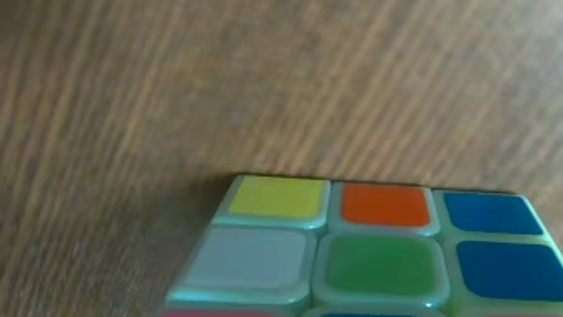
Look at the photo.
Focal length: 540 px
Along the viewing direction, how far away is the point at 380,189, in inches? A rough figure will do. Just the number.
4
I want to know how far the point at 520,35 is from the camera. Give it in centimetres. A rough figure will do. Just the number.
9
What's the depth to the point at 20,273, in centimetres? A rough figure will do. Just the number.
12
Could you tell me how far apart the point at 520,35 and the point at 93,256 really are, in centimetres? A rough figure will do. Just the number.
10
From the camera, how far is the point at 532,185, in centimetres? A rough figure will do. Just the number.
10
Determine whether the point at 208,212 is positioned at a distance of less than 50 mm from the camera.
no
